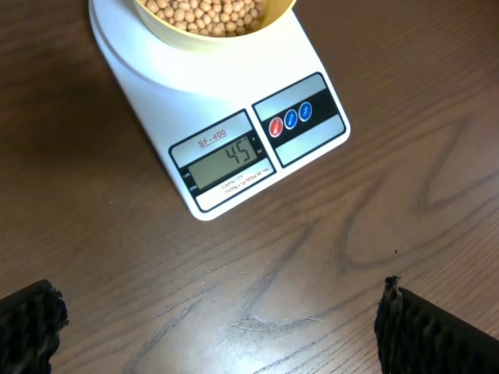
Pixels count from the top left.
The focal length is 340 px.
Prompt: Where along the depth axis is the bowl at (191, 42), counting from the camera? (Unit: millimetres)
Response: 197 millimetres

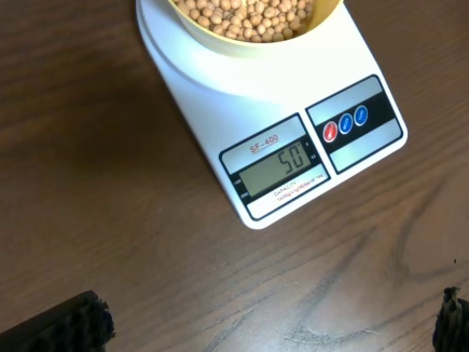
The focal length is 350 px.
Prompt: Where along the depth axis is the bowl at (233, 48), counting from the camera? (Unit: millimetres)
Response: 201 millimetres

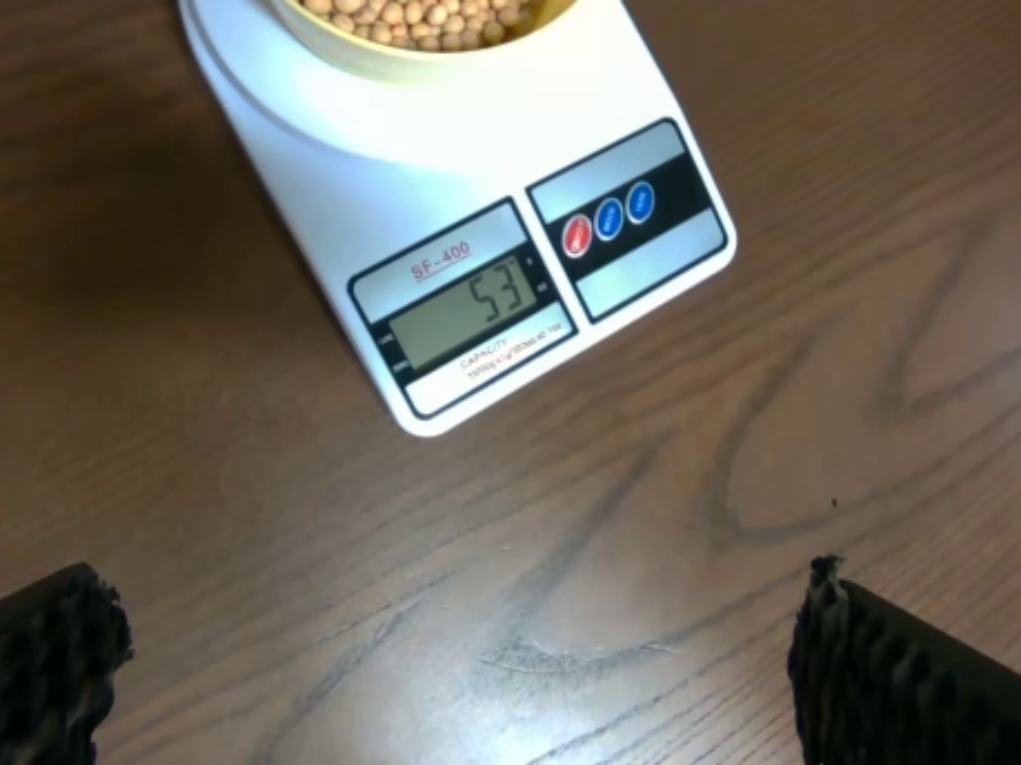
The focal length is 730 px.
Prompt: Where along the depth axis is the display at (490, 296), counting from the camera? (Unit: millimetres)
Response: 255 millimetres

